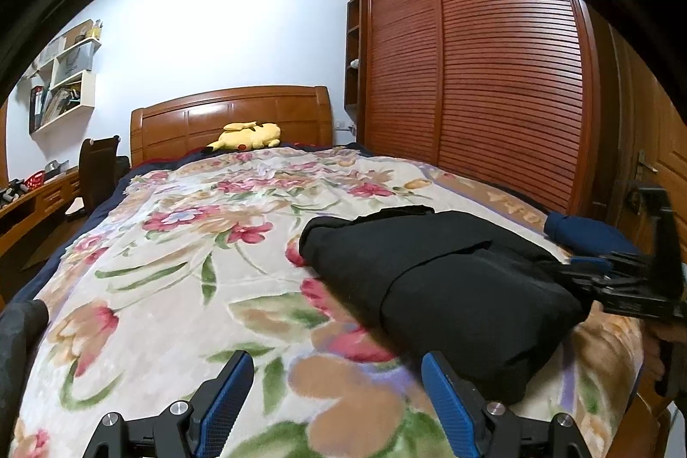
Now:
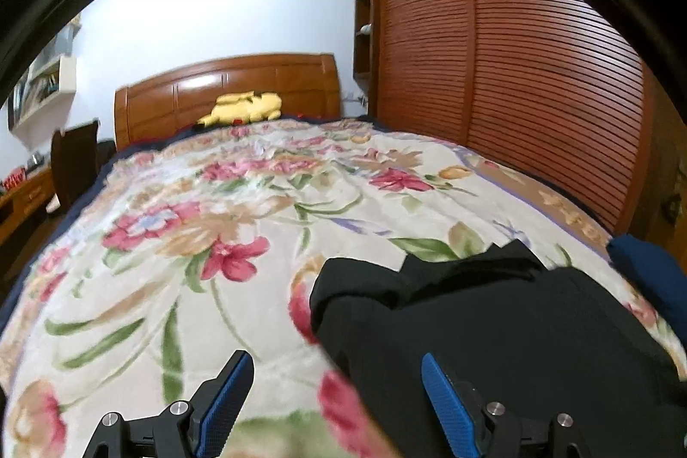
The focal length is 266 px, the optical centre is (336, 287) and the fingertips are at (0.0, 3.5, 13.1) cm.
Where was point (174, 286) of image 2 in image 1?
[208, 246]
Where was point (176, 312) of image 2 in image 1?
[211, 258]
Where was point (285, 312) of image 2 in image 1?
[283, 255]
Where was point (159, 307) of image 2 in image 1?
[198, 256]
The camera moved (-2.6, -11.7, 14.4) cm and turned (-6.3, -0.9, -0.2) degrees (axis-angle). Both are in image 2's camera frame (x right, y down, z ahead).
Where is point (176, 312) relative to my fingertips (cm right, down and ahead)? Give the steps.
In image 1: (211, 258)
Lens distortion: too large to triangulate
Estimated depth ≈ 24.1 cm
Right of the camera ≈ -16.6 cm
Down from the camera ≈ 2.7 cm
From the fingertips = (right, down, depth) - fingertips = (-16.6, 2.7, 24.1) - (0.0, 3.5, 13.1) = (-16.6, -0.8, 11.0) cm
Between the fingers? no
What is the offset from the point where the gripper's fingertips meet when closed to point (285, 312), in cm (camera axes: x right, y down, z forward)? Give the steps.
In image 1: (283, 255)
Lens distortion: small
With the camera's turn undone = (283, 255) rotated by (6.3, 0.9, 0.2) degrees = (287, 225)
Parallax in y = 225 - 312 = -87 px
Pixels from centre = 225 - 287 = -62 px
Depth = (focal length * move down - pixels from centre * move ahead) / parallax = (266 * (-11.7) - (-62) * 14.4) / (-87) = (-3112.2 - (-892.8)) / (-87) = -2219.4 / (-87) = 25.5 cm
Right of the camera = (x - centre x) * depth / focal length = (285 - 336) * 25.5 / 266 = -4.9 cm
Down from the camera = (y - centre y) * depth / focal length = (312 - 287) * 25.5 / 266 = 2.4 cm
From the fingertips = (right, down, depth) - fingertips = (-4.9, 2.4, 25.5) - (0.0, 3.5, 13.1) = (-4.9, -1.1, 12.4) cm
Between the fingers? no
